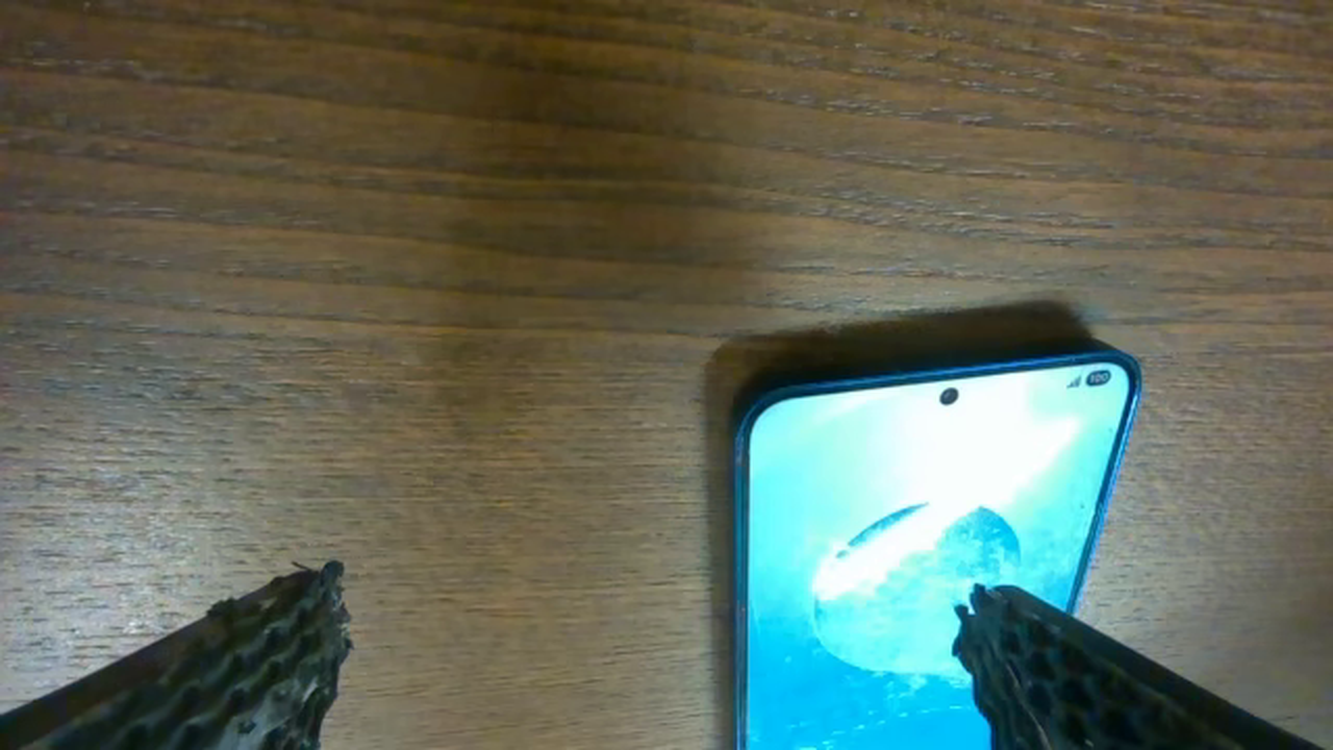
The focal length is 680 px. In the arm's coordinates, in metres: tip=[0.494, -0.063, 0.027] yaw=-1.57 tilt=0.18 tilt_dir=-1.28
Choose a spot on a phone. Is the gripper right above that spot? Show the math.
Phone: pixel (923, 478)
Spot straight below the gripper: (632, 486)
Offset right in the picture ≈ 0.053 m
Offset up in the picture ≈ 0.003 m
Picture right, in the arm's axes = (cos(yaw), sin(yaw)) = (cos(-1.57), sin(-1.57)) = (0.001, -1.000)
Picture up, in the arm's axes = (-sin(yaw), cos(yaw)) = (1.000, 0.001)
Move = offset right · picture right + offset up · picture up = 0.053 · (0.001, -1.000) + 0.003 · (1.000, 0.001) = (0.003, -0.053) m
Goal = tip + move = (0.494, -0.063) + (0.003, -0.053) = (0.497, -0.116) m
Length of the move = √(0.003² + (-0.053)²) = 0.053 m
Lined up (within 0.02 m)? 0.053 ≥ 0.02, so no
